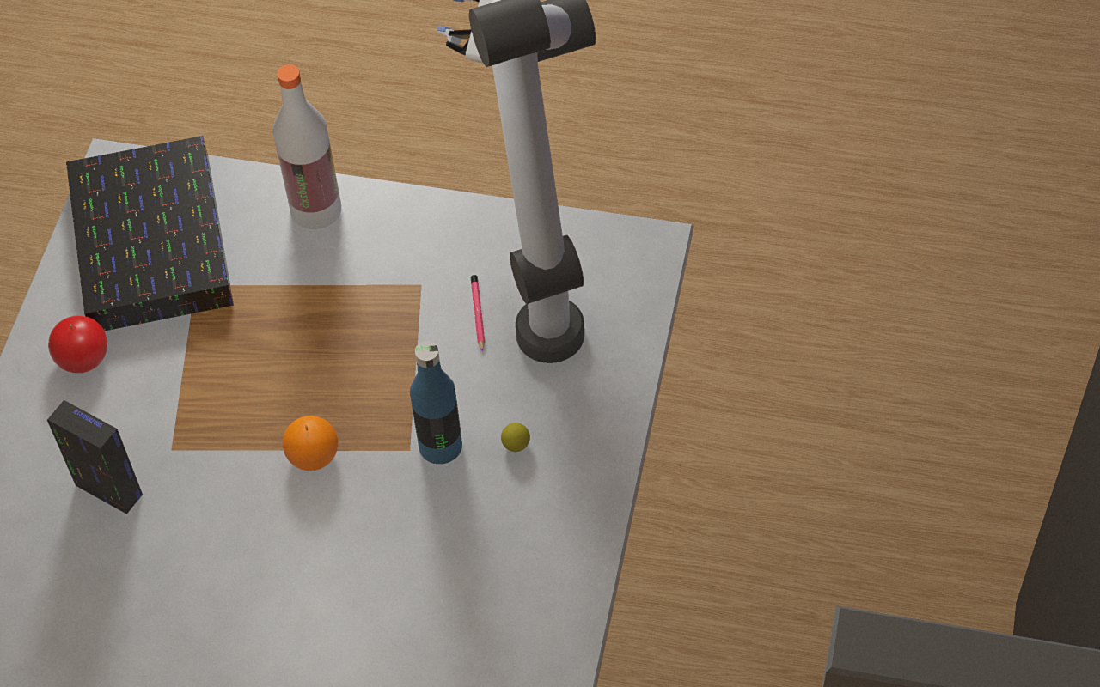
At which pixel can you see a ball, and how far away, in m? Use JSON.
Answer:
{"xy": [515, 437], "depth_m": 2.820}

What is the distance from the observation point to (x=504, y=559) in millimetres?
2757

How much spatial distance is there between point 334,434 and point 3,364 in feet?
1.678

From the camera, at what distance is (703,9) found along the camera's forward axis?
4.170 metres

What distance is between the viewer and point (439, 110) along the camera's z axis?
4045mm

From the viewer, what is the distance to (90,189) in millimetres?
3069

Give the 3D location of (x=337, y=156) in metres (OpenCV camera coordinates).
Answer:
(-0.405, -0.356, 3.989)

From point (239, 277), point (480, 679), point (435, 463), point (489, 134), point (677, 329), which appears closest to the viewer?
point (480, 679)

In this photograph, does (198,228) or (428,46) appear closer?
(198,228)

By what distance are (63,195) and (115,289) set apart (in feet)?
3.476

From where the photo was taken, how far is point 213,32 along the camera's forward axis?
13.715 feet

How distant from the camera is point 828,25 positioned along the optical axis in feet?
13.567

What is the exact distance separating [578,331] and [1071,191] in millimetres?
1363

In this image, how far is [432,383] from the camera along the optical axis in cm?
270.4

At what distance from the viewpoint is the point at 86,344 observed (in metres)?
2.894

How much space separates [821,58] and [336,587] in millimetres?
1796

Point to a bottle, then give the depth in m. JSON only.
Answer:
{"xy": [305, 155], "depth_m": 2.938}

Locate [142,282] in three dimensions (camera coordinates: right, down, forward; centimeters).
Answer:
(-57.8, -8.6, 296.9)

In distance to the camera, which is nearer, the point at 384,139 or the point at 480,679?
the point at 480,679
